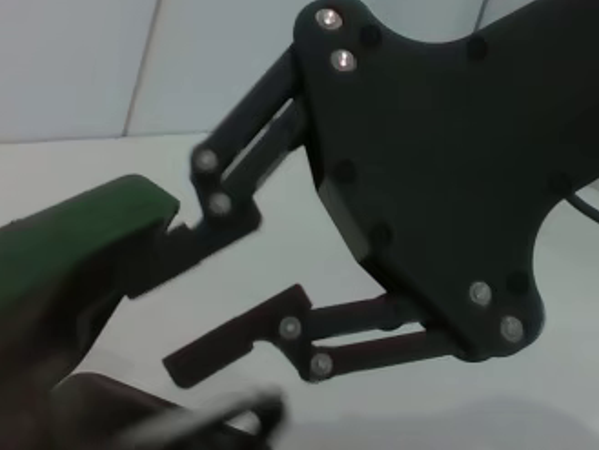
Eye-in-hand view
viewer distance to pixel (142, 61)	58.5 cm
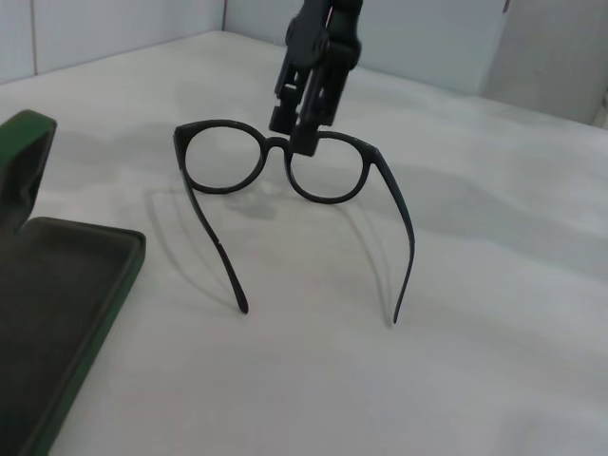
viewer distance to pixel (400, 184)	49.1 cm
